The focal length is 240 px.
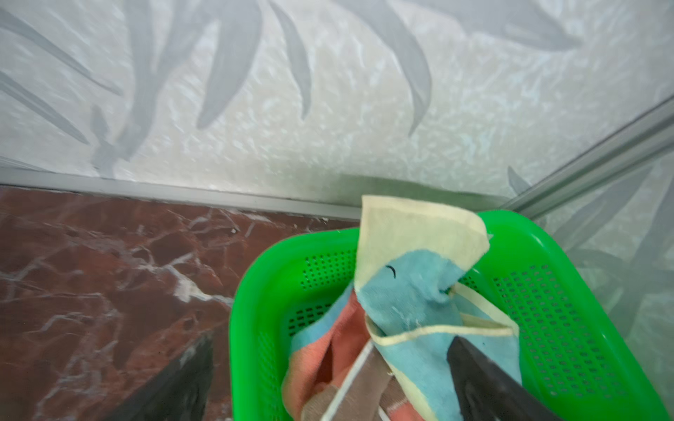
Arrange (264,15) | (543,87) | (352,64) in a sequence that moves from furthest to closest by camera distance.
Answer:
(543,87) > (352,64) > (264,15)

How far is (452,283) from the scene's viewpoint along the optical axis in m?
0.284

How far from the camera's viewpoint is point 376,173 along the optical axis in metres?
0.335

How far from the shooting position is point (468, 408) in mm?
81

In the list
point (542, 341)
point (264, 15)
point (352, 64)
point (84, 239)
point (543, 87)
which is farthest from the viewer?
point (542, 341)

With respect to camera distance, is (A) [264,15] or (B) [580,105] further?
(B) [580,105]

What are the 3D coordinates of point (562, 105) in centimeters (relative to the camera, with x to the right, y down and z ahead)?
(24.7, -10.5, 25.0)

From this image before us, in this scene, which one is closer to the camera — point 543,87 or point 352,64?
point 352,64

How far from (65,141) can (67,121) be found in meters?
0.037

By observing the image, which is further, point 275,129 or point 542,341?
point 542,341

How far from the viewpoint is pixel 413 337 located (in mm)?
227

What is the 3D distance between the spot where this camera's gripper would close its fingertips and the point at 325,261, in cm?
14.6

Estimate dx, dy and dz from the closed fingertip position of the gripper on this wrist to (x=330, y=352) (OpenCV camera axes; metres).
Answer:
(0.004, 0.079, 0.139)

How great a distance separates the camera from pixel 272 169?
1.049 ft

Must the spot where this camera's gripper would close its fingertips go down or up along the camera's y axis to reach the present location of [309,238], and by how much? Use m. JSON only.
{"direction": "up", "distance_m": 0.028}

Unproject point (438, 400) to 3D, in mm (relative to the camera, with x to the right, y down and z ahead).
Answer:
(97, 156, 209)

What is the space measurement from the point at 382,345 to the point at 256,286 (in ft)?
0.413

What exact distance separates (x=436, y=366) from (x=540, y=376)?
0.191 m

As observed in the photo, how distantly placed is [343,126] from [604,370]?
14.45 inches

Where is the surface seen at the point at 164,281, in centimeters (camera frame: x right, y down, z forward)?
(-18.1, 7.2, 26.3)

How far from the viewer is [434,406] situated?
0.207 m

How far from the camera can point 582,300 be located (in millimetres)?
264

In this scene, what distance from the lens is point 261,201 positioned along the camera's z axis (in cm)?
34.4

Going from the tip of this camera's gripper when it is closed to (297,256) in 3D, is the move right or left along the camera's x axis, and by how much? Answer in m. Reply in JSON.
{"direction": "left", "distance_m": 0.027}

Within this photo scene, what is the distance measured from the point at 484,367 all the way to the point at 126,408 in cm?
10.3

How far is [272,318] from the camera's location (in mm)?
230

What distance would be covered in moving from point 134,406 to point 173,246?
256 mm
